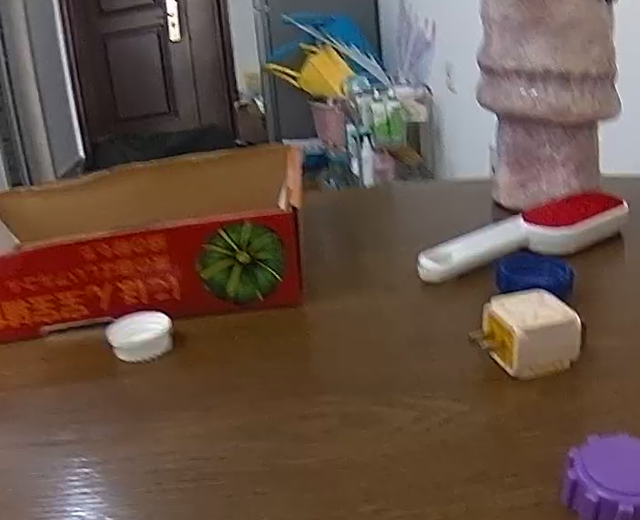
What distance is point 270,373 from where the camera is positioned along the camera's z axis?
0.385 metres

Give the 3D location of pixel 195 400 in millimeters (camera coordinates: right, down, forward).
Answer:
(-70, 76, 367)

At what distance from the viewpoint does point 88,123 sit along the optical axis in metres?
4.691

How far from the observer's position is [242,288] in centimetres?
45.8

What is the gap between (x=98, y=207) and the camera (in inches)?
25.90

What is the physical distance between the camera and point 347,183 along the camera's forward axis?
2410 mm

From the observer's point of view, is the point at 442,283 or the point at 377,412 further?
the point at 442,283

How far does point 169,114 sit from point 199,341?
4551 mm

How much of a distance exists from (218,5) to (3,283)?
4472 millimetres

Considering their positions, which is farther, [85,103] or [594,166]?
[85,103]

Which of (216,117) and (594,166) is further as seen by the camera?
(216,117)

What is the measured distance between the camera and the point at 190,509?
0.923 feet

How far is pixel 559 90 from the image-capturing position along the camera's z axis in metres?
0.560

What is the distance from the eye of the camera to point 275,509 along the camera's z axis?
0.912 feet

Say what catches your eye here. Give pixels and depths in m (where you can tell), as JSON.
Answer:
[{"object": "blue cap", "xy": [534, 276]}, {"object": "purple ridged cap", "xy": [621, 483], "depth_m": 0.247}, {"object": "flower vase", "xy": [546, 85], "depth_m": 0.562}, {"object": "red-and-white brush", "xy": [523, 230], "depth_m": 0.520}, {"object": "cube plug", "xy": [533, 332], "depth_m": 0.349}]

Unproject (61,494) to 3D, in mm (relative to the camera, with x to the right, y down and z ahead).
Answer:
(-127, 108, 297)

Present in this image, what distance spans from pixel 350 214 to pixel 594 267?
0.788 ft

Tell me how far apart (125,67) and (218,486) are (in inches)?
186.43
